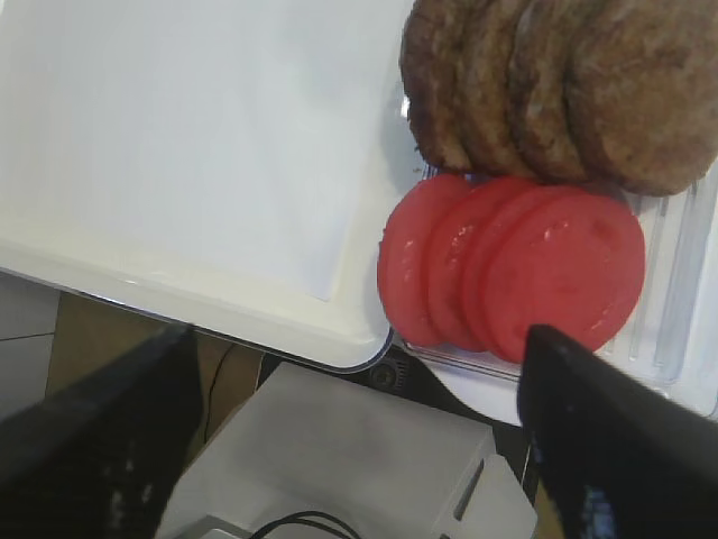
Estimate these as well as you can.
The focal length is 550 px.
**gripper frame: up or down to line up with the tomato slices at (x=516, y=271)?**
The gripper should go down.

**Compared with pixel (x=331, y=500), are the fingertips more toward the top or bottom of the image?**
The fingertips are closer to the top edge than pixel (x=331, y=500).

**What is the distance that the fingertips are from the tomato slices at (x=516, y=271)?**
I'd put it at 13.1 cm.

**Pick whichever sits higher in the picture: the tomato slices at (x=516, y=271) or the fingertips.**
The tomato slices at (x=516, y=271) is higher in the picture.

